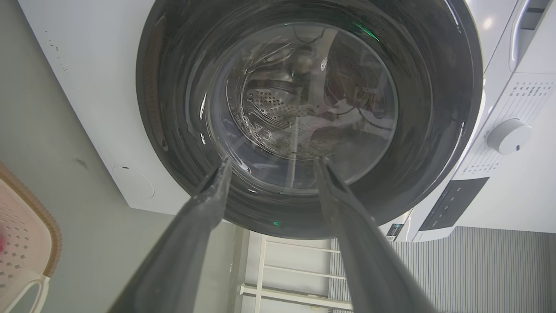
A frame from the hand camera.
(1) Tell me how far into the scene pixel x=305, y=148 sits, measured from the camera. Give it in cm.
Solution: 43.3 cm.
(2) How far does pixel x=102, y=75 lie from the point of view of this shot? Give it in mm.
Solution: 366 mm.
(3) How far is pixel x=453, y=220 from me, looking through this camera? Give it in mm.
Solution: 464 mm.
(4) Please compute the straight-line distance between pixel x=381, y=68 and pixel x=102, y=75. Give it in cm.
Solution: 45.8 cm.
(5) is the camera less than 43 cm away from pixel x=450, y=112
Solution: Yes.
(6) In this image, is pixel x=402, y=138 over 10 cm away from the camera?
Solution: Yes.
